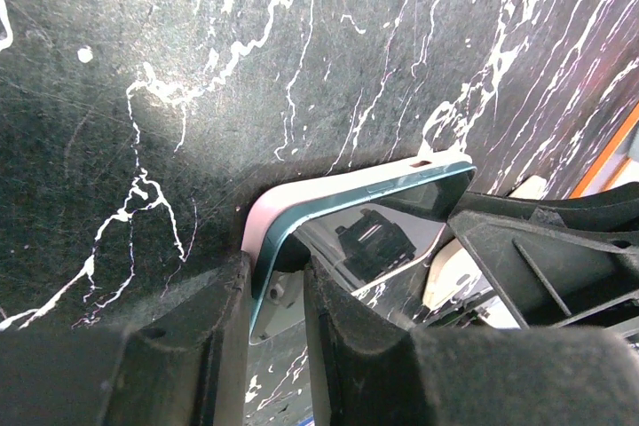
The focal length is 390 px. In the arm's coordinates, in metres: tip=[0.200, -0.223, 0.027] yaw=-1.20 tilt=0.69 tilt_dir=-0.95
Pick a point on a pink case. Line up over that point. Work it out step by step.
Pink case: at (257, 223)
Where the gripper would land: (278, 262)
Gap right in the image ≈ -0.005 m
Gap up in the image ≈ 0.018 m
Image right, in the arm's axes = (cos(yaw), sin(yaw)) = (cos(-1.20), sin(-1.20)) = (0.362, -0.932)
Image up, in the arm's axes = (-sin(yaw), cos(yaw)) = (0.932, 0.362)
Move = gap right × image right + gap up × image up = -0.005 × (0.362, -0.932) + 0.018 × (0.932, 0.362) = (0.015, 0.011) m
New position = tip + move = (0.200, -0.223) + (0.015, 0.011) = (0.215, -0.212) m
Distance to move = √(0.015² + 0.011²) = 0.019 m
Lined up before moving (within 0.02 m)? 0.019 < 0.02, so yes
